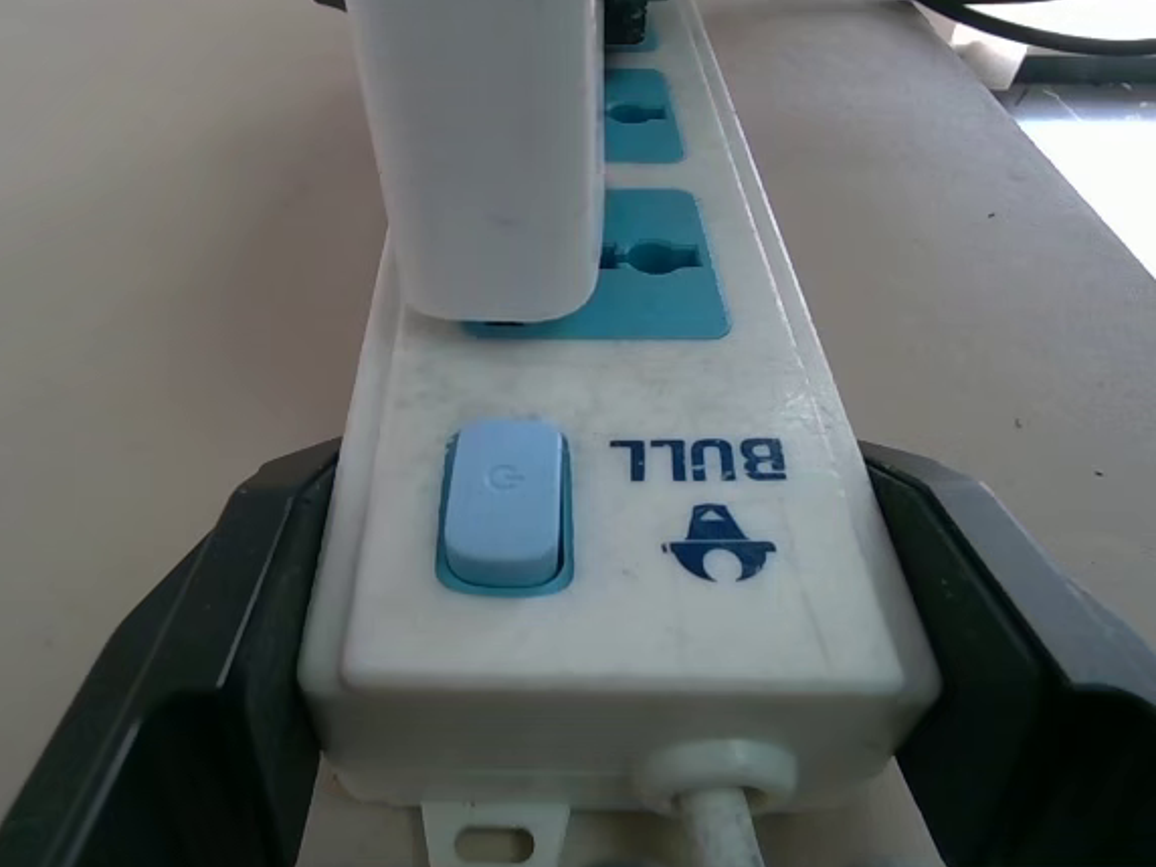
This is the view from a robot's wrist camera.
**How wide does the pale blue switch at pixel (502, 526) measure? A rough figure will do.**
~1 cm.

